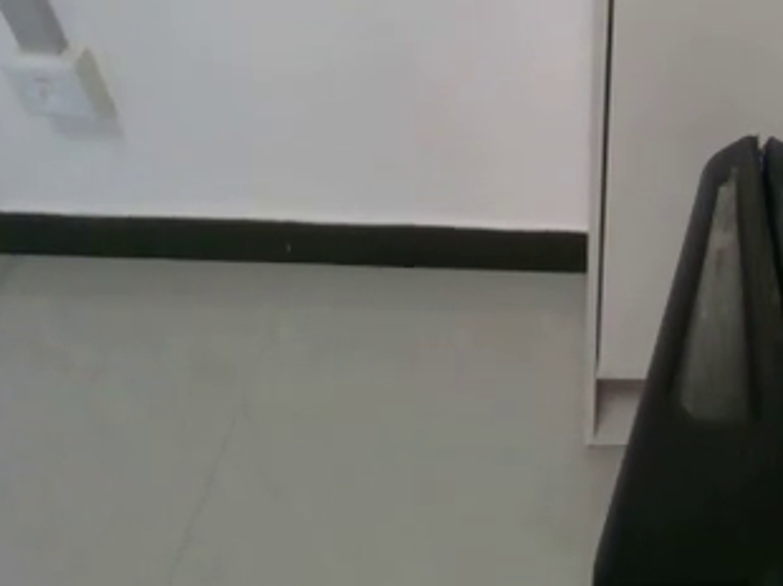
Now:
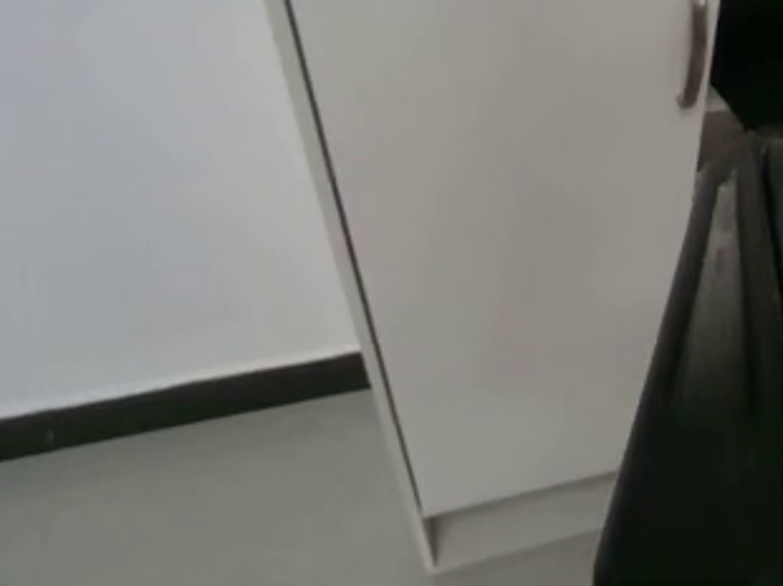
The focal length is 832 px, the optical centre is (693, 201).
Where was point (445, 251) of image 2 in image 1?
[700, 71]
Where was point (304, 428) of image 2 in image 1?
[497, 292]
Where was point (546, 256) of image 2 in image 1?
out of view
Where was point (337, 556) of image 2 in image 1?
[508, 410]
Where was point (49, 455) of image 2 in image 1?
[282, 267]
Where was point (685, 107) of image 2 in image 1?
out of view
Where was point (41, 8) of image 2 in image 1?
out of view
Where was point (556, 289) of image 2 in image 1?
out of view
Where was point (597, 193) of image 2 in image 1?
out of view
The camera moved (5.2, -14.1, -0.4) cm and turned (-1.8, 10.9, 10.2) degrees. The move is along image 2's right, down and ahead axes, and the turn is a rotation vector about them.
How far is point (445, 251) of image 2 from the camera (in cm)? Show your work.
Match in image 1: (700, 71)
Lens distortion: small
Corrected for the turn = (700, 71) rotated by (1.8, -10.9, -10.2) degrees = (514, 57)
Parallax in y = 57 - 251 = -194 px
Pixels from centre = 57 - 201 = -144 px
Depth = (focal length * move down - pixels from centre * move ahead) / parallax = (832 * (-14.1) - (-144) * (-0.4)) / (-194) = (-11731.2 - 57.6) / (-194) = -11788.8 / (-194) = 60.8 cm
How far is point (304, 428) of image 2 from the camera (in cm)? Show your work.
Match in image 1: (497, 292)
Lens distortion: small
Corrected for the turn = (497, 292) rotated by (1.8, -10.9, -10.2) degrees = (341, 321)
Parallax in y = 321 - 428 = -107 px
Pixels from centre = 321 - 201 = 120 px
Depth = (focal length * move down - pixels from centre * move ahead) / parallax = (832 * (-14.1) - 120 * (-0.4)) / (-107) = (-11731.2 - (-48)) / (-107) = -11683.2 / (-107) = 109.2 cm
